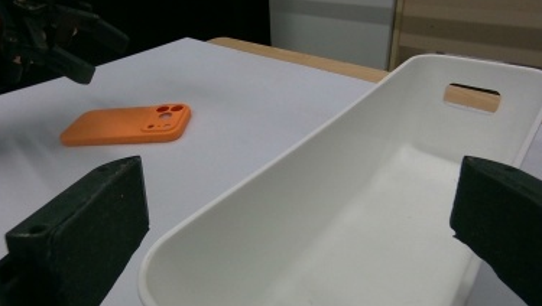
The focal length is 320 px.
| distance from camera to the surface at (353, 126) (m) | 0.214 |
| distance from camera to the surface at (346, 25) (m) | 1.504 |
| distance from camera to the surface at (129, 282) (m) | 0.217 |
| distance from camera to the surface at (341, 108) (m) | 0.393 |
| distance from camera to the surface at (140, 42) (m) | 1.187 |
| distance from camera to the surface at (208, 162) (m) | 0.324 |
